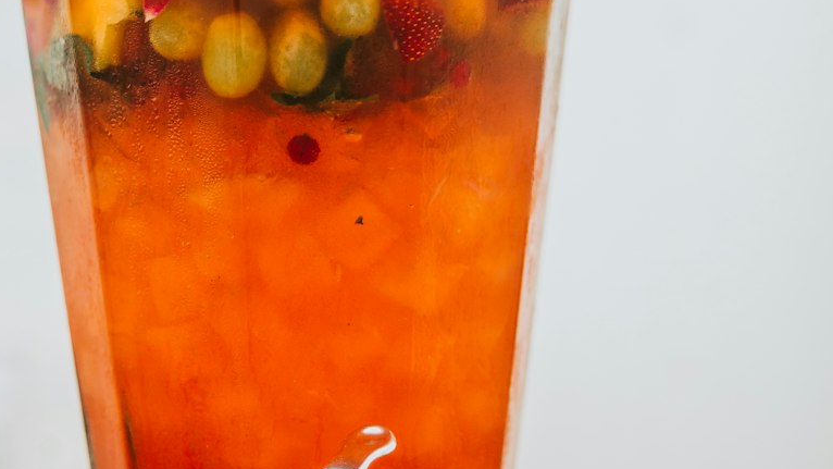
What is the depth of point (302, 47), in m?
0.615
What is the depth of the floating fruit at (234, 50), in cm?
62.0
